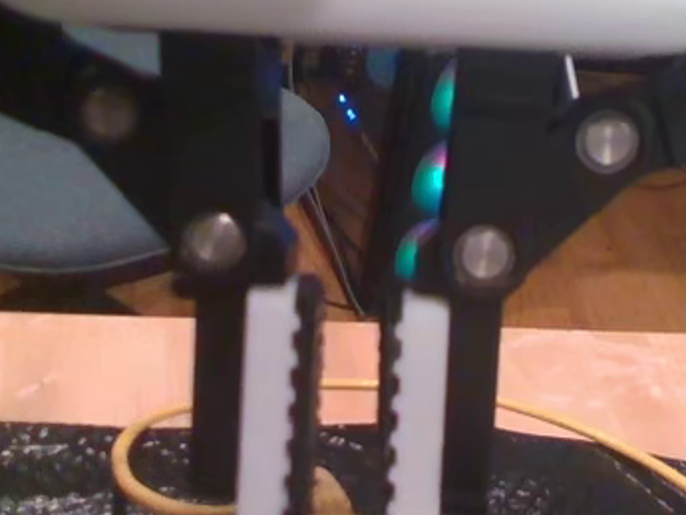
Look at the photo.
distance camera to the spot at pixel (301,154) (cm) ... 137.0
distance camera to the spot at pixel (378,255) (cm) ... 171.5
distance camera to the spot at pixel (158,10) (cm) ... 11.1
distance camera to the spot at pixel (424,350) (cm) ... 13.5
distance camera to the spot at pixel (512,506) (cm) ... 49.7
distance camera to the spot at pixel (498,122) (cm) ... 13.2
